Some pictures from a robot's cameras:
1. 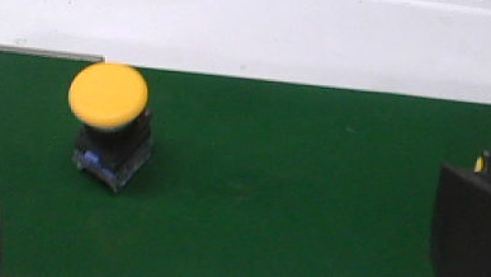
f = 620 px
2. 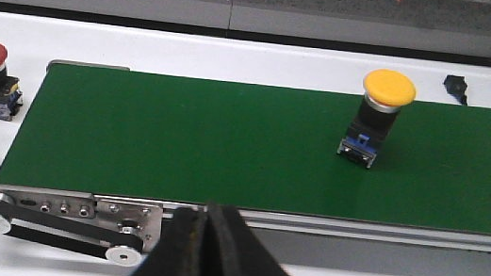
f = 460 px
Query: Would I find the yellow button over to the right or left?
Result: right
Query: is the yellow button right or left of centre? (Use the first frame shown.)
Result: left
